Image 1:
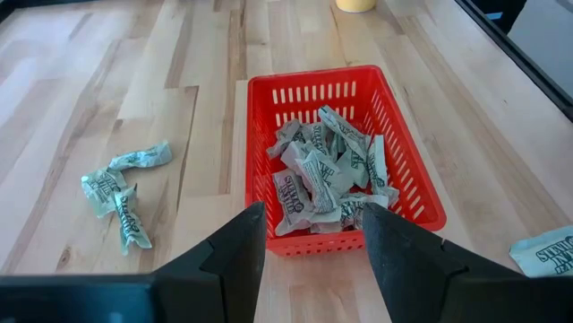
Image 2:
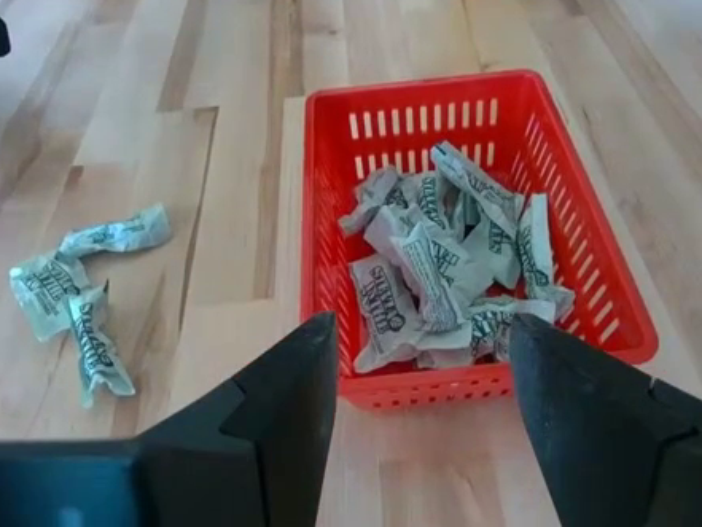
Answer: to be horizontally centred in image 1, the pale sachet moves right.
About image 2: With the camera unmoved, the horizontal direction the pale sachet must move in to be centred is right.
